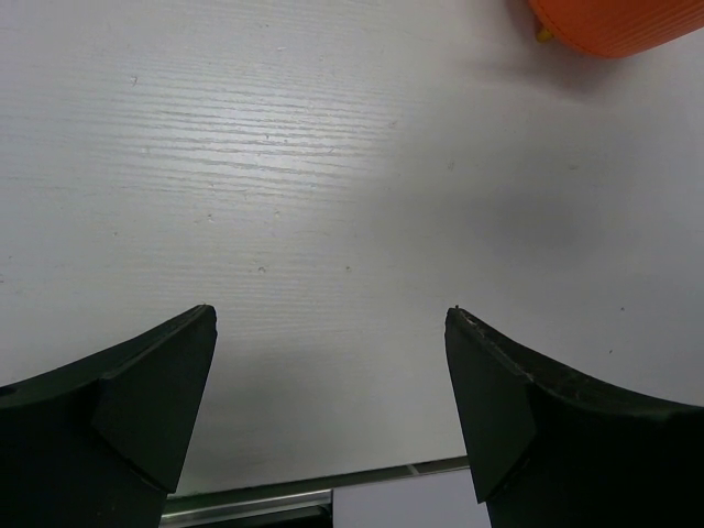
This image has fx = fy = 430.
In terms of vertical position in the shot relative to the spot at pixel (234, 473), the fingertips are further up.
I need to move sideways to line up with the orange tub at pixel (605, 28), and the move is 17 centimetres right.
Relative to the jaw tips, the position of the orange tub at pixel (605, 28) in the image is higher.
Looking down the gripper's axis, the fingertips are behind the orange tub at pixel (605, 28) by 20 centimetres.
